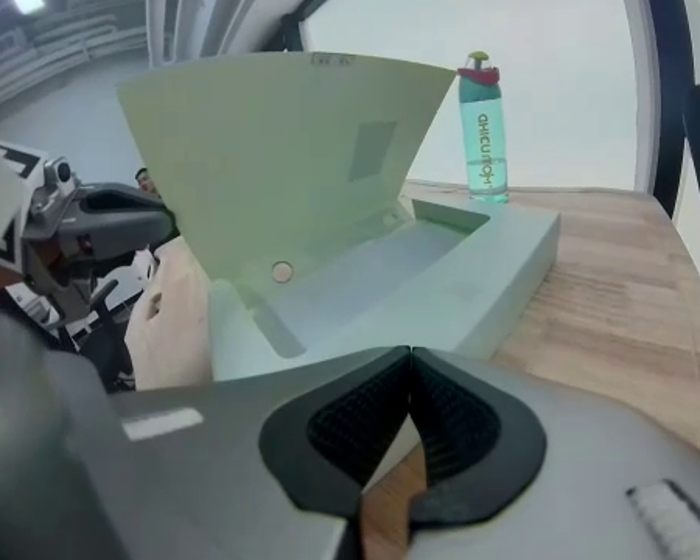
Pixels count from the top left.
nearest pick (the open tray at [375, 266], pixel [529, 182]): The open tray at [375, 266]
